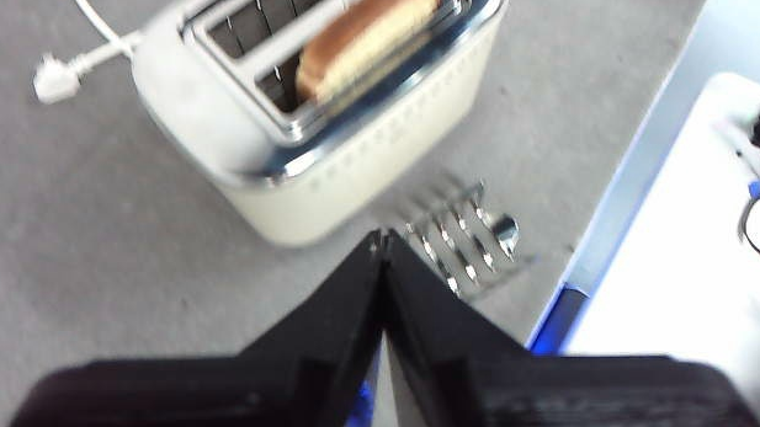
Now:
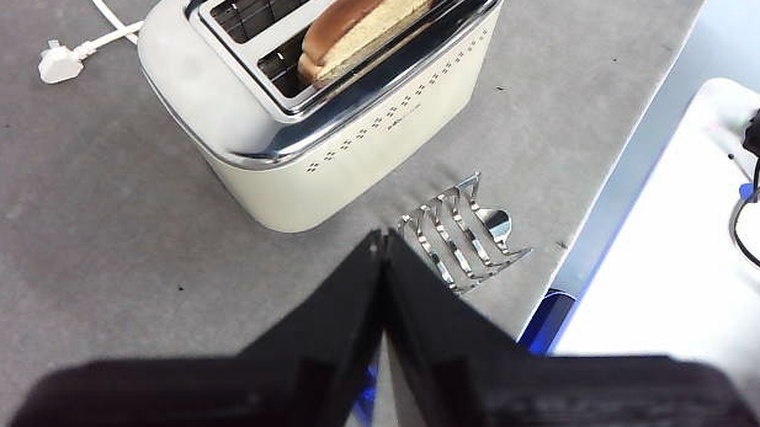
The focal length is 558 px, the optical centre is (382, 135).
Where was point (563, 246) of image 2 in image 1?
[571, 249]
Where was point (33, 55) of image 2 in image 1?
[29, 72]
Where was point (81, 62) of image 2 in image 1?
[78, 81]
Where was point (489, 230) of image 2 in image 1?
[496, 236]
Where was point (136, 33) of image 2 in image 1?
[131, 50]
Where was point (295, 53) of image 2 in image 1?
[292, 66]
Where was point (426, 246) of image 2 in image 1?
[432, 254]
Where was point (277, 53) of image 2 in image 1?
[274, 67]
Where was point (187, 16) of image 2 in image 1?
[182, 36]
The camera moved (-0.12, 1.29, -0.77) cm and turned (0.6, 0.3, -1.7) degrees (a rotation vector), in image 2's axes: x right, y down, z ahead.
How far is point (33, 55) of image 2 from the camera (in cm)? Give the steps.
In image 1: (29, 72)
Lens distortion: small
Corrected for the turn = (29, 72) rotated by (-0.6, -0.3, 1.7) degrees = (27, 67)
Disparity in y = 67 - 55 = 12 px
Pixels from centre = 67 - 135 = -68 px
Depth = (focal length * move down - pixels from centre * move ahead) / disparity = (558 * 1.29 - (-68) * (-0.77)) / 12 = (719.82 - 52.36) / 12 = 667.46 / 12 = 55.6 cm
